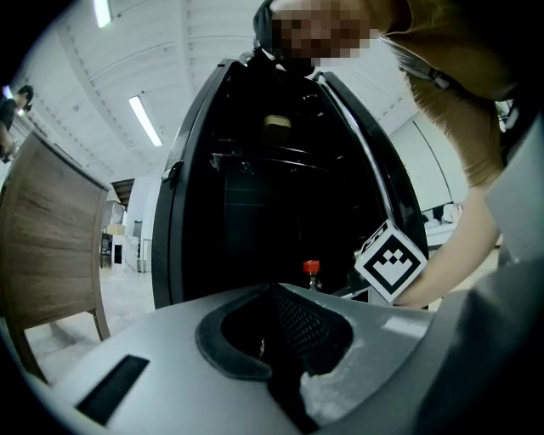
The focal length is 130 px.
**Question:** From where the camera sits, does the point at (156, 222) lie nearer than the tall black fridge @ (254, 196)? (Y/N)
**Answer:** Y

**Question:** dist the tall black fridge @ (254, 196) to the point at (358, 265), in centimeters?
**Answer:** 37.9 centimeters

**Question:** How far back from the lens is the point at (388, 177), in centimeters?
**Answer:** 20.7 centimeters

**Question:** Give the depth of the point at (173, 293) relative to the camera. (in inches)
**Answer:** 3.6 inches

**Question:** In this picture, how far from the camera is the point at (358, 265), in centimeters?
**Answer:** 13.4 centimeters

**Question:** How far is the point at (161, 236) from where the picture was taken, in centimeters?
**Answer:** 10.3 centimeters

